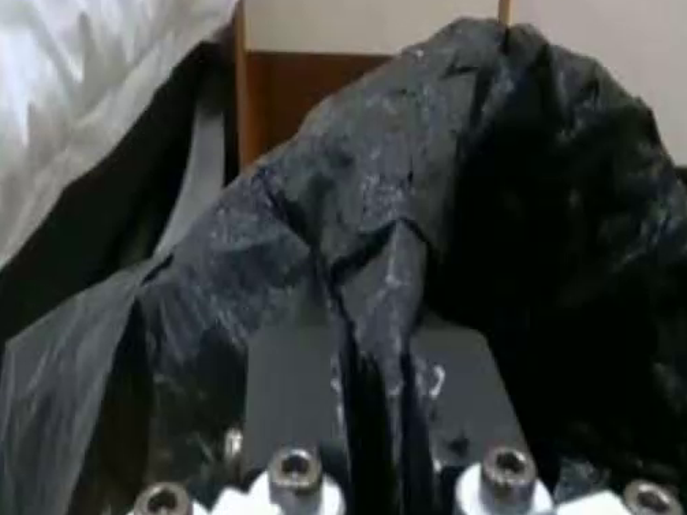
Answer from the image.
Would the point at column 164, row 148 be farther from the viewpoint than the point at column 4, row 309?

yes

Would the point at column 23, row 55 be farther from the viewpoint than the point at column 197, row 418?

yes

Would the point at column 567, row 7 be farther from the viewpoint than the point at column 410, row 332?

yes

